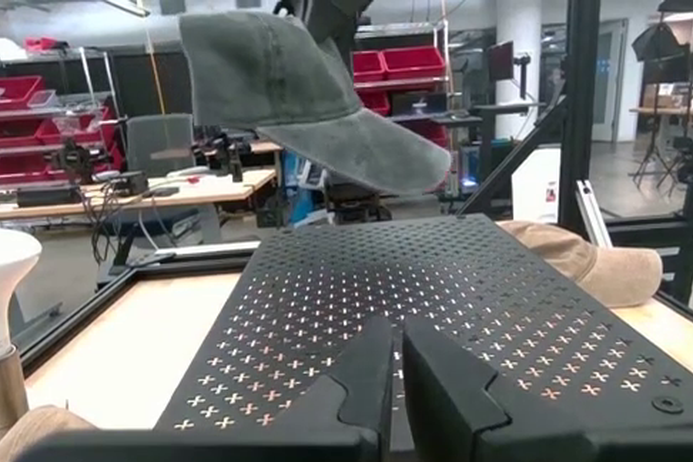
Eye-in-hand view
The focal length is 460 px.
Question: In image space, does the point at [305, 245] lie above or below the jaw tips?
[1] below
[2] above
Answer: [2]

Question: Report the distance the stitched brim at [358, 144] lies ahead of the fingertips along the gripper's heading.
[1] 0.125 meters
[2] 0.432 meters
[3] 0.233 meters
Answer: [3]

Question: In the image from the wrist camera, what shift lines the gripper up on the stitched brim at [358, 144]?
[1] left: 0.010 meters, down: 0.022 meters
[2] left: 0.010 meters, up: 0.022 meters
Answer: [2]

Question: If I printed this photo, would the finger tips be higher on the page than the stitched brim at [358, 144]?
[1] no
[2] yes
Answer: [1]

